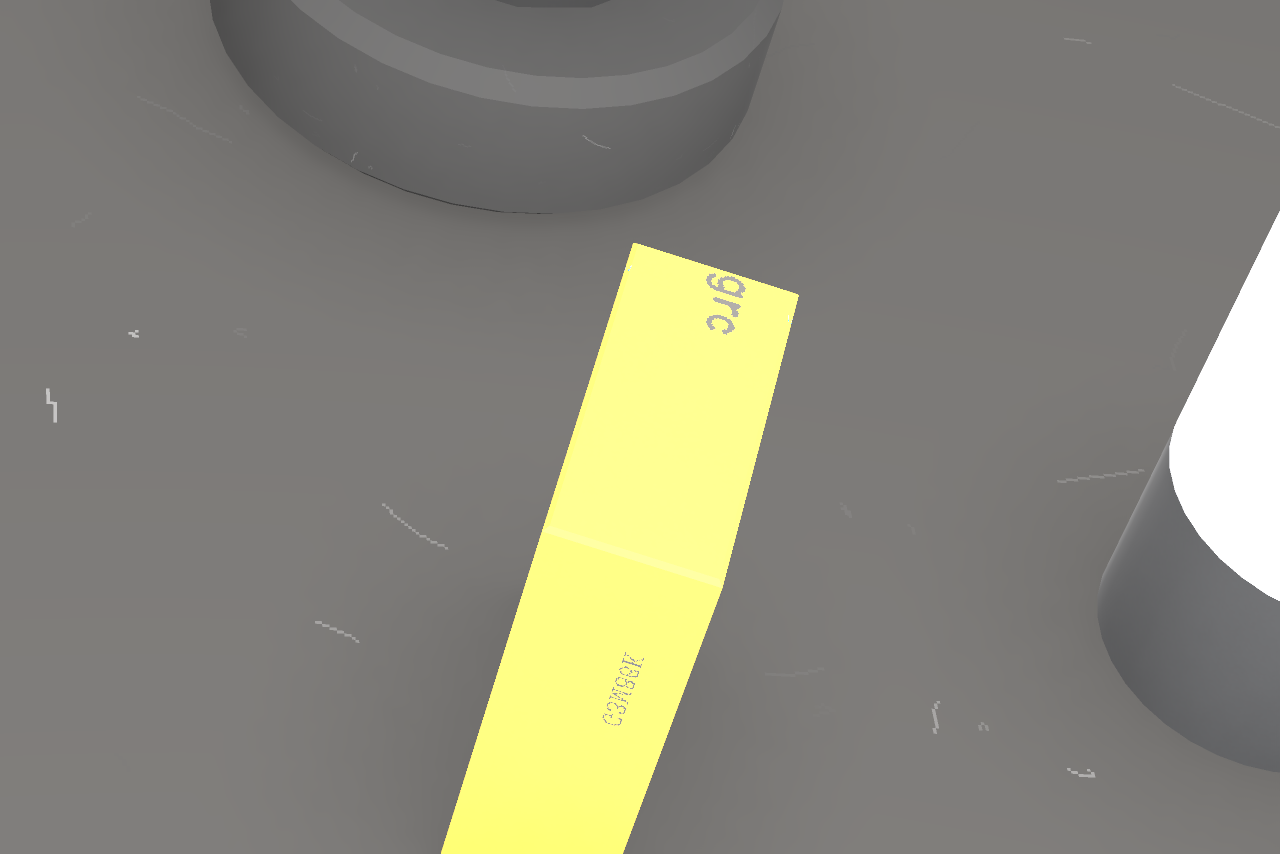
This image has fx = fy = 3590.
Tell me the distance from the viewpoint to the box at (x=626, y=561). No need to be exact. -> about 52 cm
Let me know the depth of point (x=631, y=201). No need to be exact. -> about 69 cm
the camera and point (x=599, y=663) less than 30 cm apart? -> no
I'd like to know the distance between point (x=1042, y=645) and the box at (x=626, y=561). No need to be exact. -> about 14 cm
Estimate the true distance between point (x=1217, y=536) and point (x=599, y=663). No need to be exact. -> about 13 cm
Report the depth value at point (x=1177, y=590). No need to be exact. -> about 62 cm
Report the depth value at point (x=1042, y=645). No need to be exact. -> about 64 cm
